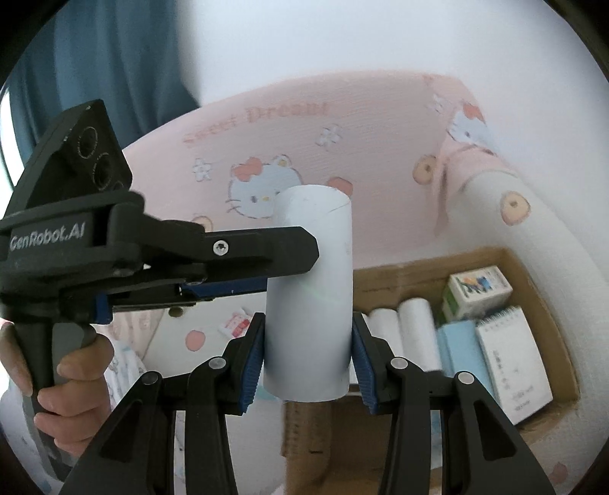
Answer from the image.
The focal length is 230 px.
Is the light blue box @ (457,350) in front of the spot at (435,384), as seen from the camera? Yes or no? No
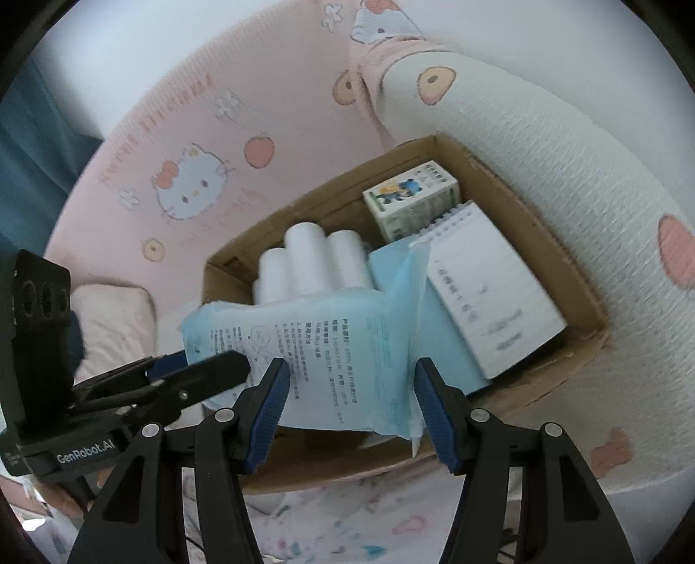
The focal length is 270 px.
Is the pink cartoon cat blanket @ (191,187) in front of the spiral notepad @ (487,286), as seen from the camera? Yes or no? No
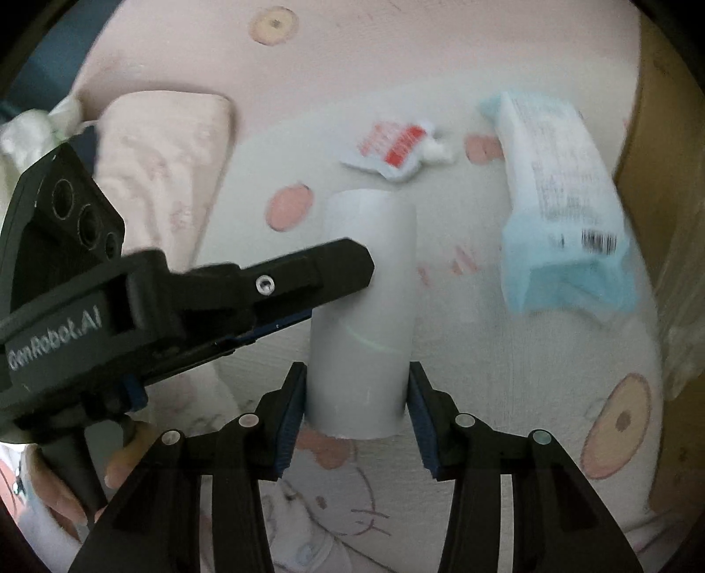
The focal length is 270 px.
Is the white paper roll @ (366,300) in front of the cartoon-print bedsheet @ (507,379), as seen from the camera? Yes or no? Yes
